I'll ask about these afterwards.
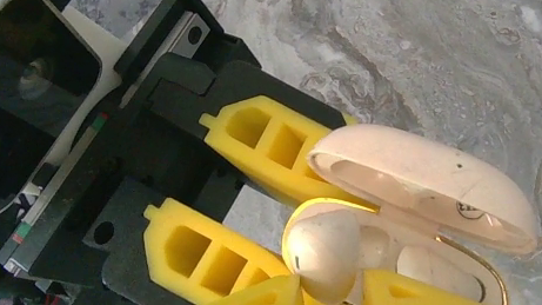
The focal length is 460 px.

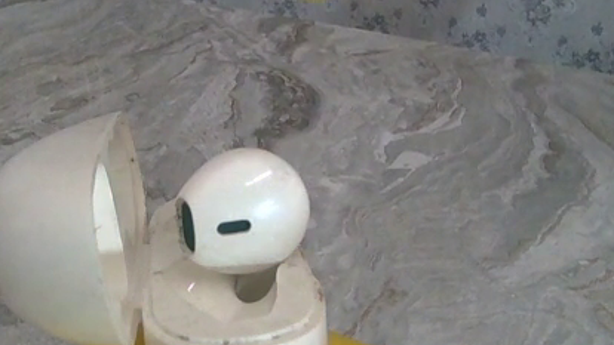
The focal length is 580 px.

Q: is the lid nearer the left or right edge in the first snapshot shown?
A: Right.
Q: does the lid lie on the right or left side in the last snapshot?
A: Left.
